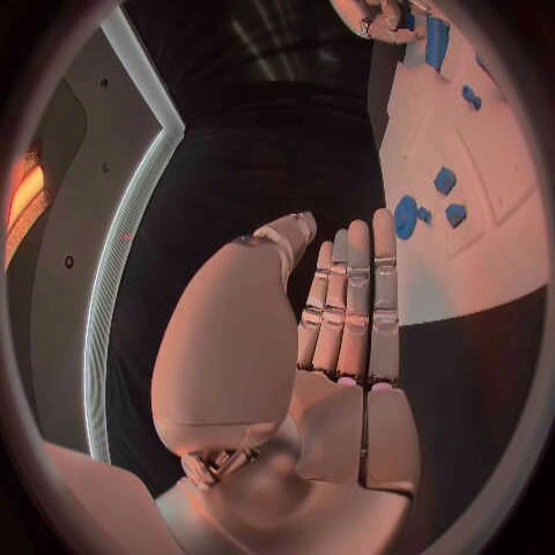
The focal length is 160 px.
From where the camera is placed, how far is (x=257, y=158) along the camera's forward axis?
0.933 m

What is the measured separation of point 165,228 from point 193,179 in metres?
0.370

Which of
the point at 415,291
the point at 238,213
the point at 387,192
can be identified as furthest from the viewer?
the point at 238,213

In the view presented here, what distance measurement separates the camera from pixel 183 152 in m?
1.237

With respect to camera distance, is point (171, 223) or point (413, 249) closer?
point (413, 249)

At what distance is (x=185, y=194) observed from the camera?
101.1 centimetres

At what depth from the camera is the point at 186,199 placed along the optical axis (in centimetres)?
99.3

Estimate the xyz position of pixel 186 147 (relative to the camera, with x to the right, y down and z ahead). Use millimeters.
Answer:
(-943, -1072, 1246)

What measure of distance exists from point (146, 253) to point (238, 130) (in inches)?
43.27

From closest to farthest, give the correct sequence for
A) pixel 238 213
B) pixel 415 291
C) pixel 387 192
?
pixel 415 291 < pixel 387 192 < pixel 238 213

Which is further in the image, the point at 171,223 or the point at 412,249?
the point at 171,223

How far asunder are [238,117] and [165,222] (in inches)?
39.44

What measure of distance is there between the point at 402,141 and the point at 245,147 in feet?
3.528

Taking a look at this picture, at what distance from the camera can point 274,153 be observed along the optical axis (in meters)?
0.914

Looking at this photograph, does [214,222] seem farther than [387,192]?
Yes

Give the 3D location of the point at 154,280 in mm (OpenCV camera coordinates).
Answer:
(-838, 15, 869)

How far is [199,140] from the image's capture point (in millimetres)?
1210

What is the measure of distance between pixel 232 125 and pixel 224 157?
392mm

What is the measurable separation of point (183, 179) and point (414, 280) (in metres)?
1.498

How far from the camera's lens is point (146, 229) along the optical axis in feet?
3.410

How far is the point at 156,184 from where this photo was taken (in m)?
1.204

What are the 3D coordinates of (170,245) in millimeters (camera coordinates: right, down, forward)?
(-727, -172, 908)

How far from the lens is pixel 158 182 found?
1.203 metres
